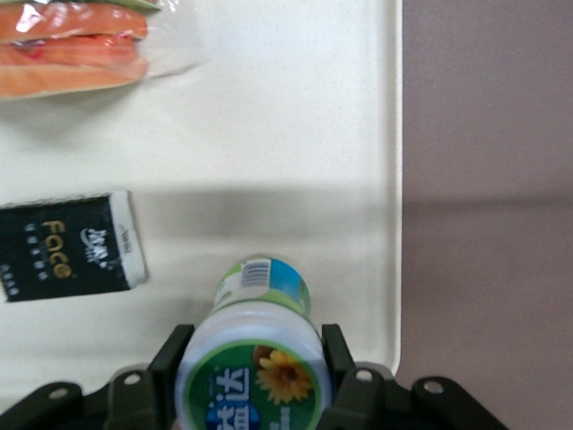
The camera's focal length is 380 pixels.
[INFO] depth at the sandwich @ (x=61, y=34): 0.149m
[INFO] the cream tray @ (x=290, y=122) z-depth: 0.207m
[INFO] the box @ (x=62, y=245) z distance from camera: 0.195m
[INFO] the green gum @ (x=256, y=349) depth: 0.123m
[INFO] point (x=50, y=61) or point (x=547, y=65) in front: point (x=50, y=61)
[INFO] point (x=569, y=232) range from camera: 0.219m
